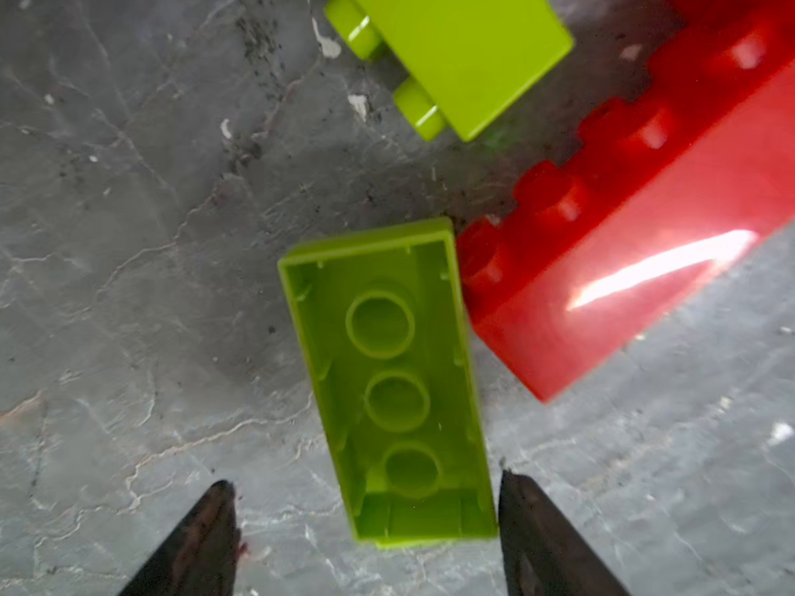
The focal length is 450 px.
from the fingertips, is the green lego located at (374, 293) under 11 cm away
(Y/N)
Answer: Y
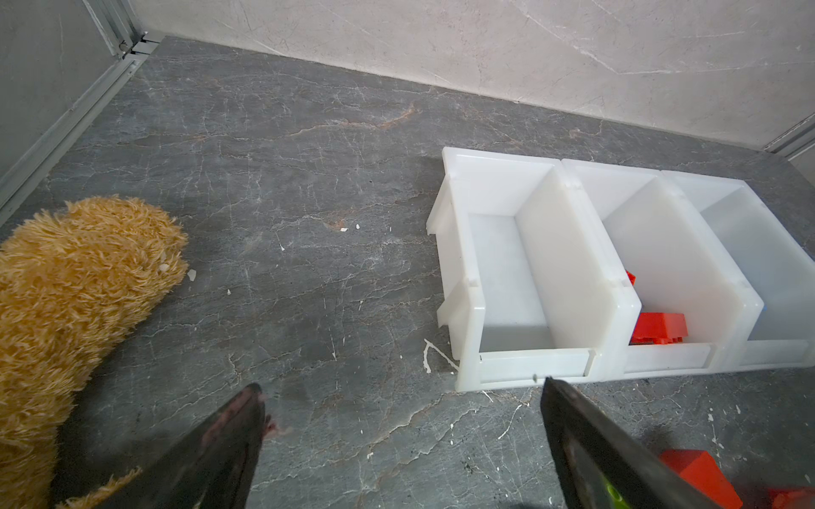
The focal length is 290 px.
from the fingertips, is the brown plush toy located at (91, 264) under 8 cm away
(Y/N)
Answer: N
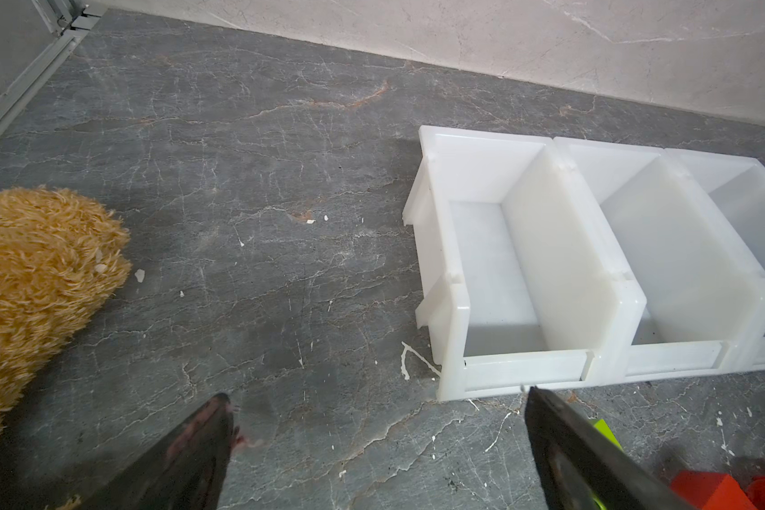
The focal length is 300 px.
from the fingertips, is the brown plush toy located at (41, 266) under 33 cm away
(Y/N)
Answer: Y
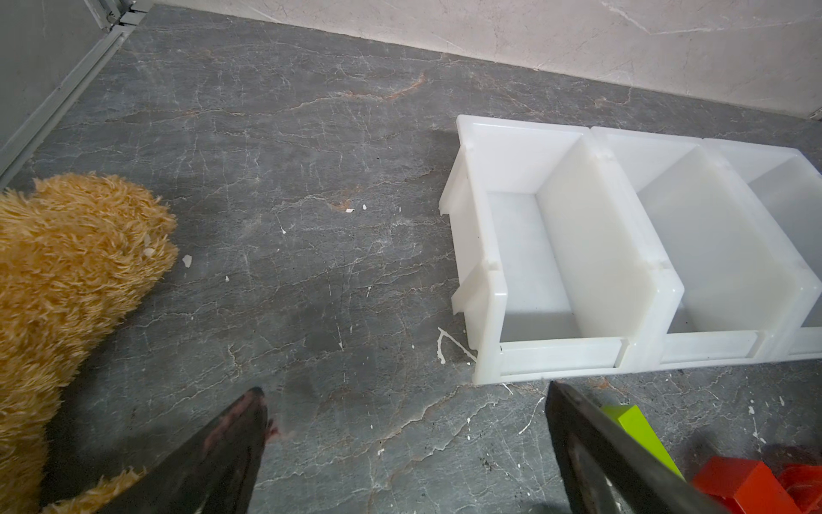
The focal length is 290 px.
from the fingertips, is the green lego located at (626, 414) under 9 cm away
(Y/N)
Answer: N
